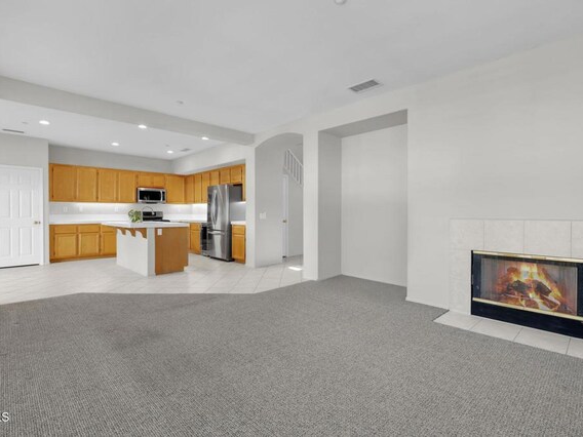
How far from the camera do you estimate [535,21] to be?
99.6 inches

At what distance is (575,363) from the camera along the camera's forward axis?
2.31 m

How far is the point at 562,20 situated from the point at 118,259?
7.79 metres

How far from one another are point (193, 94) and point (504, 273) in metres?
4.39

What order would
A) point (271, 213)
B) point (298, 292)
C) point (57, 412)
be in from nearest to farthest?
point (57, 412) < point (298, 292) < point (271, 213)

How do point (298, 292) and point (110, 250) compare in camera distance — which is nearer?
point (298, 292)

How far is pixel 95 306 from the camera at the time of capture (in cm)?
375

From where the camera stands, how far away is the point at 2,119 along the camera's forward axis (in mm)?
5203

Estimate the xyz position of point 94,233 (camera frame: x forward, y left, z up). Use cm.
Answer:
(749, 486, -37)

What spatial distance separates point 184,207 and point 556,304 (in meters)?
8.99

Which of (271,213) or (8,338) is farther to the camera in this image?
(271,213)

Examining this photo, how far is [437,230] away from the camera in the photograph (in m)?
3.70

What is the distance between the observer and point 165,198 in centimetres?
885

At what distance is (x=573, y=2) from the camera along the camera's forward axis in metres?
2.31

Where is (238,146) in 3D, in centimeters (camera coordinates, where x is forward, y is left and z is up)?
(667, 117, 160)

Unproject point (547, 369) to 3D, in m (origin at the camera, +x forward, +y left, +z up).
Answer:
(2.22, -1.90, -1.12)

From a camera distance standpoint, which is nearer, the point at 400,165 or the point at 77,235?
the point at 400,165

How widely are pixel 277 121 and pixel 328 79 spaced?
1.88m

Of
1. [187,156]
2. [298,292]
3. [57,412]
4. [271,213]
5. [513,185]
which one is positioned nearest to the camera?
[57,412]

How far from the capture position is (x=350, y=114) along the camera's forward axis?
178 inches

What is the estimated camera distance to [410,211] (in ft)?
13.0

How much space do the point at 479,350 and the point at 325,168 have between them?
3.43m

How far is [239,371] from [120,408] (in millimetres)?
758
